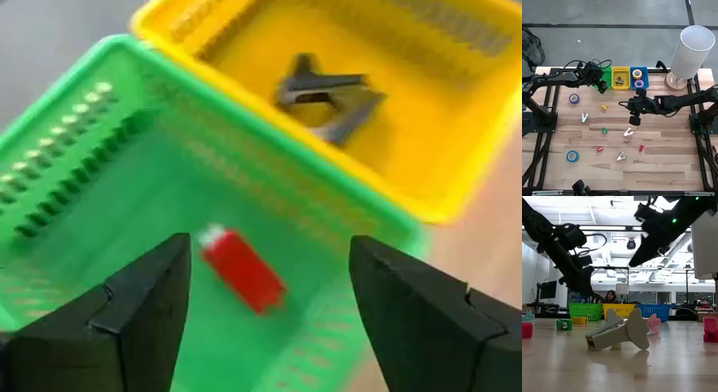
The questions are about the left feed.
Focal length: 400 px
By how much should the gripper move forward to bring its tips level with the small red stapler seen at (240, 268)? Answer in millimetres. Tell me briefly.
52 millimetres from the fingertips.
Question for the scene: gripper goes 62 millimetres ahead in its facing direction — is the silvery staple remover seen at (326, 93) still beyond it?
Yes
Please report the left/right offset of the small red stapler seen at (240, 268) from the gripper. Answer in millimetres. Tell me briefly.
9 millimetres left.
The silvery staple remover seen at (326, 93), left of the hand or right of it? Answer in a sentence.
I'm going with right.
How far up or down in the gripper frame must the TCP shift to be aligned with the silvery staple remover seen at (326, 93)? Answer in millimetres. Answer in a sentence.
Offset is 32 millimetres up.
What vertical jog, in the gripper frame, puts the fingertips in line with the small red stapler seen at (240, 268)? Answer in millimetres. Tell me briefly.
Target offset 34 millimetres down.
